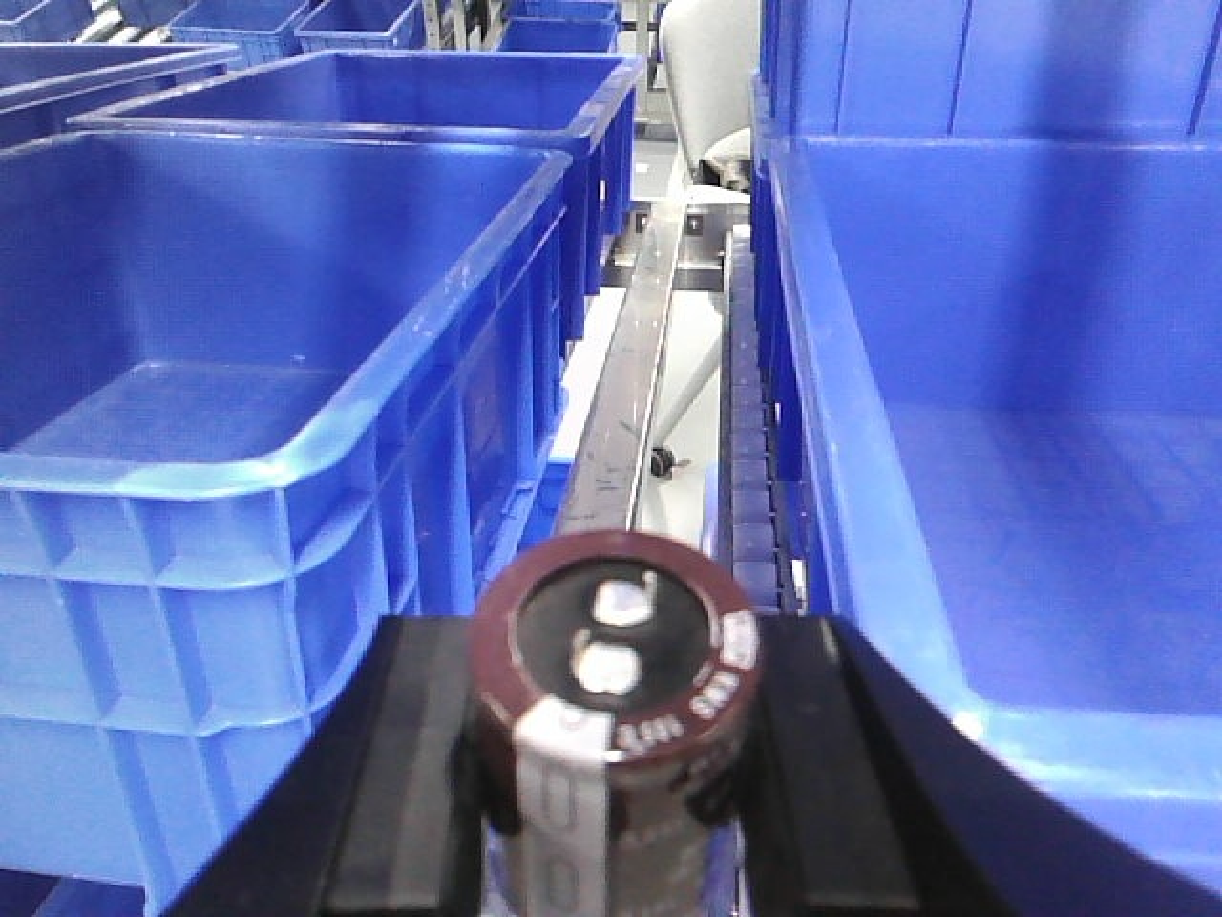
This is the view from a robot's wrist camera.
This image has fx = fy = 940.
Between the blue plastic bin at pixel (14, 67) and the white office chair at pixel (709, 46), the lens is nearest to the blue plastic bin.
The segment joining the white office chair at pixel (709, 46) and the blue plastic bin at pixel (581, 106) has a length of 58.3 cm.
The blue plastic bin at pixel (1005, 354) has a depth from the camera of 57.2 cm.
